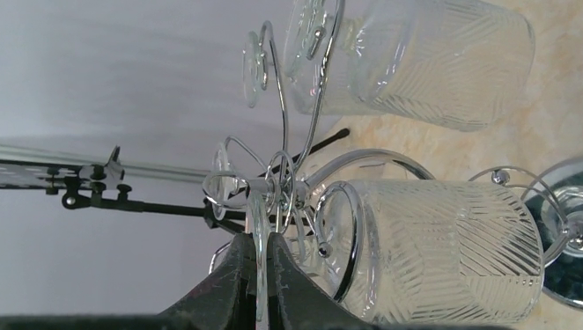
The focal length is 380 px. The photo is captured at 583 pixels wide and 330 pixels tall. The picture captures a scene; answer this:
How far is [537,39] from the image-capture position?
1.486 ft

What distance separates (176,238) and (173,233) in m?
0.014

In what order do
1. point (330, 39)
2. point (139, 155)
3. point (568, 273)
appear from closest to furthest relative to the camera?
1. point (330, 39)
2. point (568, 273)
3. point (139, 155)

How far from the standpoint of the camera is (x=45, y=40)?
0.603 m

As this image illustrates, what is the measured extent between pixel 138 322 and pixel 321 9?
173mm

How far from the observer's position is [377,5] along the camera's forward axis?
20.0 cm

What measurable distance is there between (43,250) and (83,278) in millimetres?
114

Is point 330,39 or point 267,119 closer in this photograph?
point 330,39

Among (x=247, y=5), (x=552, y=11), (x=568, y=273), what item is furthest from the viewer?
(x=247, y=5)

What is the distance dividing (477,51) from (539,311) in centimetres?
33.3

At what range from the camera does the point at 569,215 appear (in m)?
0.368

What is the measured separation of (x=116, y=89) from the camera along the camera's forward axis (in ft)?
2.401

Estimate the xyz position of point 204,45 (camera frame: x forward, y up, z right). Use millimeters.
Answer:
(642, 200, -146)

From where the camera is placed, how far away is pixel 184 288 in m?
0.951

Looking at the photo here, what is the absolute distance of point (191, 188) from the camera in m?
1.069

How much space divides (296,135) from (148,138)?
0.357m

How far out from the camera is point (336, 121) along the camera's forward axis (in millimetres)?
864

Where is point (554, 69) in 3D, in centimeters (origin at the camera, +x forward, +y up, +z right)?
(43.0, 10.3, 28.5)

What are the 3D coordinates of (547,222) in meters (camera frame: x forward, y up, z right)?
(0.386, -0.057, 0.254)

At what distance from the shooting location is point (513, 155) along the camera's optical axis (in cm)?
45.7

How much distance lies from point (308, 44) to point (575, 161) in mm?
325

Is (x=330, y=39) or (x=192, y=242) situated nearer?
(x=330, y=39)
